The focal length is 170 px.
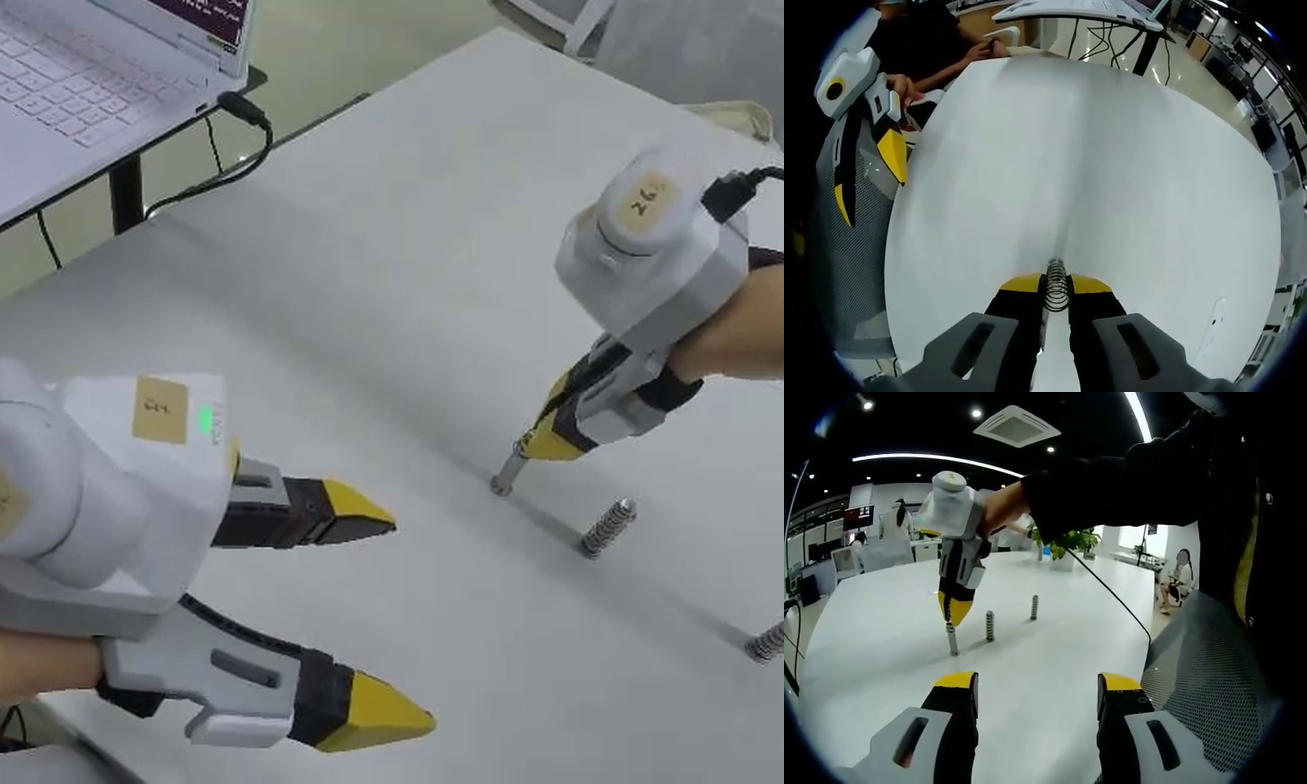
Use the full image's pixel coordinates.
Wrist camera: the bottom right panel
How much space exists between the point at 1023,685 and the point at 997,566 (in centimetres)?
75.5

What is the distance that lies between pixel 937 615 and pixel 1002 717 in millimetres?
299

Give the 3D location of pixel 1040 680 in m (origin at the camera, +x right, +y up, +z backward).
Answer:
(-0.002, -0.125, -0.234)

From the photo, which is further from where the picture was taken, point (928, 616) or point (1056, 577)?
point (1056, 577)

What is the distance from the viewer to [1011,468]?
3.855 m

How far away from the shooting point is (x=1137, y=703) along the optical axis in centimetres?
6.7

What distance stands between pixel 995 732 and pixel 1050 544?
85.8 centimetres

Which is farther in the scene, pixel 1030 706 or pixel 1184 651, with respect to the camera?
pixel 1184 651

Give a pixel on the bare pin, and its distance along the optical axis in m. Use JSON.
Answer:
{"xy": [952, 639], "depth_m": 0.248}

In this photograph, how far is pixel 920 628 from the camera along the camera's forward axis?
0.985 feet

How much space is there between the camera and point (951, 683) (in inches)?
3.42

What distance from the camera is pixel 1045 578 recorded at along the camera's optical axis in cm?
76.2

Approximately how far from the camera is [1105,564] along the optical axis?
1.485 meters

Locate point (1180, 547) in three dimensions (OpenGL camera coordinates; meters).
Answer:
(3.884, 1.337, -3.554)

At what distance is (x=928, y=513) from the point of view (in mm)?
141

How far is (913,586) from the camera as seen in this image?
514mm

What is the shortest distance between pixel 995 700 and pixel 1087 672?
0.493 ft

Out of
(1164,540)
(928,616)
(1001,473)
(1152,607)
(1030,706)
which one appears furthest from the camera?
(1001,473)
